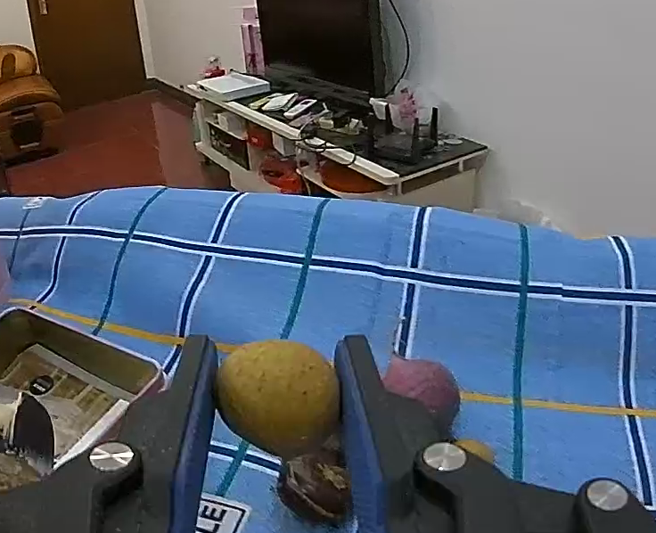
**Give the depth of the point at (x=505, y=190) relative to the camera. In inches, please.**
about 63.2 inches

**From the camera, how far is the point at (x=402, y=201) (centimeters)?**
about 150.2 centimeters

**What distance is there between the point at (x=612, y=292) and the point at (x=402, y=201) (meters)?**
about 1.185 meters

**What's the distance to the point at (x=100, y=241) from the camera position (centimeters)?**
about 44.3 centimeters

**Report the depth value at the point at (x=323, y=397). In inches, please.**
about 4.3 inches

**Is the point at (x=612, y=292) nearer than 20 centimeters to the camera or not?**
no

